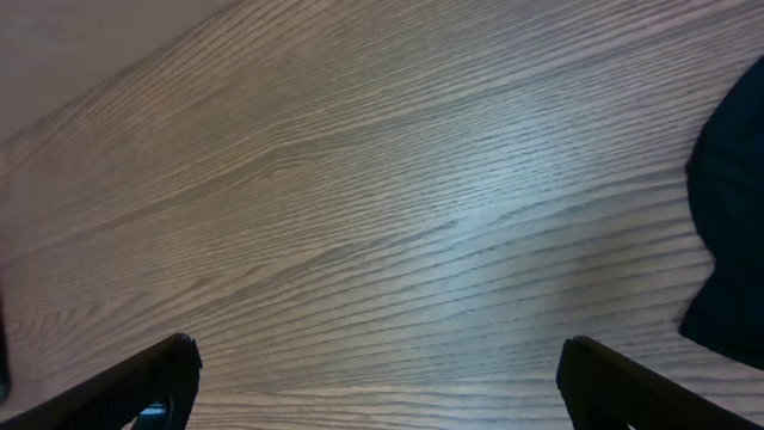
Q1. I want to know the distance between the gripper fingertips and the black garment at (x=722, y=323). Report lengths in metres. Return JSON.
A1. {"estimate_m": 0.248}

